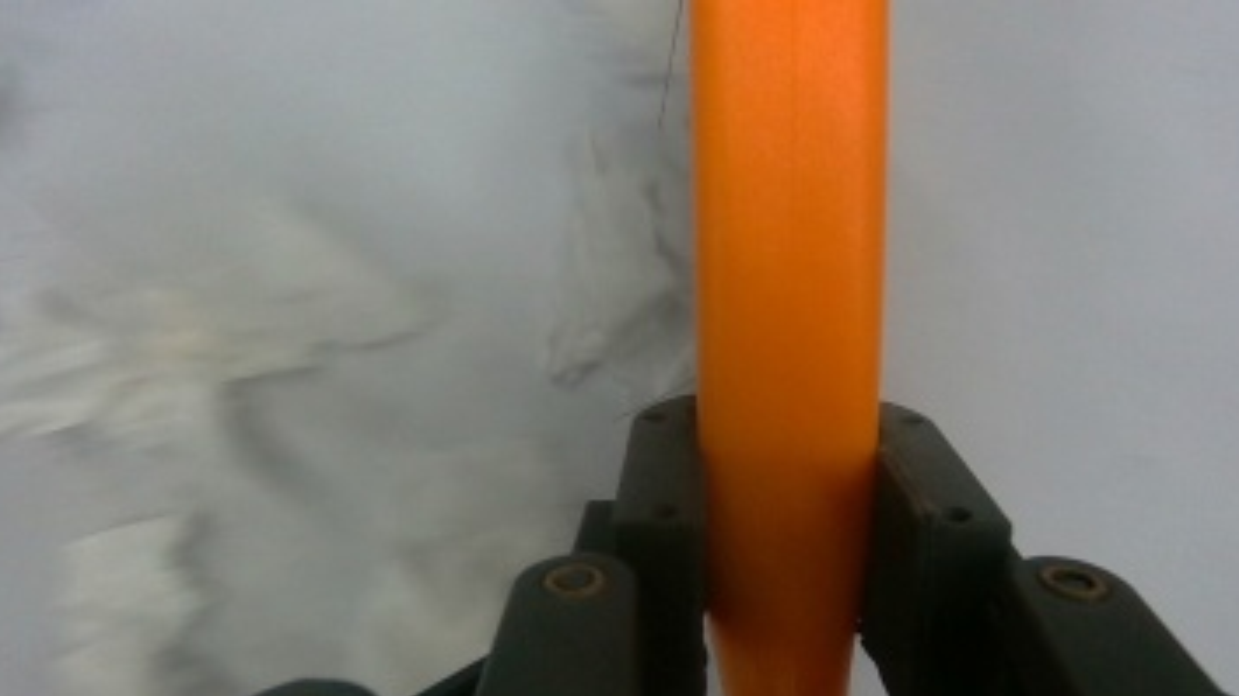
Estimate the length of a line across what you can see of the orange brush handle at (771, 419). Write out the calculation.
Physical size: about 2.1 cm
Edge pixels: (698, 419), (876, 419)
Size in pixels = 876 - 698 = 178 px
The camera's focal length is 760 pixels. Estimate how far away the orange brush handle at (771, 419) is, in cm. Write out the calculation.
Depth = focal length * physical size / size in pixels = 760 * 2.1 / 178 = 9.0 cm
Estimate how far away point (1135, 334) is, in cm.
15.5
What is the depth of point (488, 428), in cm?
16.0
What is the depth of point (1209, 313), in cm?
15.4
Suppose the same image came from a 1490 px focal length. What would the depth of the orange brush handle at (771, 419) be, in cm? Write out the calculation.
Depth = focal length * physical size / size in pixels = 1490 * 2.1 / 178 = 17.6 cm
